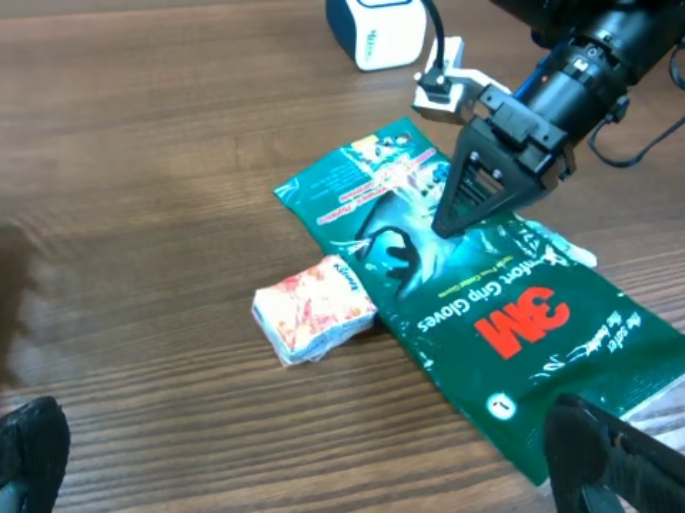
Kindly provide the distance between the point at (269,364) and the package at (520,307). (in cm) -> 18.1 centimetres
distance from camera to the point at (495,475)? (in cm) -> 28.5 centimetres
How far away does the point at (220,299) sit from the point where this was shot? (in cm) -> 33.3 centimetres
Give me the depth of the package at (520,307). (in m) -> 0.337 metres
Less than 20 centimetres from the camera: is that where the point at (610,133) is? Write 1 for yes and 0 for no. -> 0
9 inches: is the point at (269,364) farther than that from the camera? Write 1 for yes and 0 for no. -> 1
